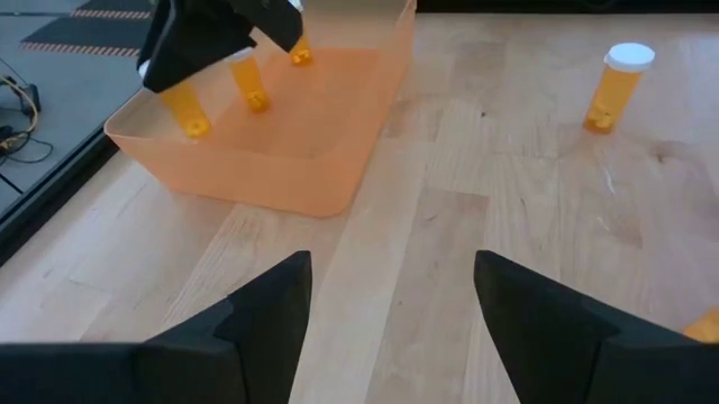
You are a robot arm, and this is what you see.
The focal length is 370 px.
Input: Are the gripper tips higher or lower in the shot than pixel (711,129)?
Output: lower
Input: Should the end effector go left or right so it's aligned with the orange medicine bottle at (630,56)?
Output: right
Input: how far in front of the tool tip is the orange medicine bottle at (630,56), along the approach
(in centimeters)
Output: 16.4 cm
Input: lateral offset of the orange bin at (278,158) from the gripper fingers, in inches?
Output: left: 2.4 in
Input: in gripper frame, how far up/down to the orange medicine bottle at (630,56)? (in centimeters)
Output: up: 6.7 cm
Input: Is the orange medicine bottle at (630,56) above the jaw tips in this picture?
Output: yes
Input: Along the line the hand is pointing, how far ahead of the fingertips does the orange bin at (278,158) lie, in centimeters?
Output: 11.5 cm
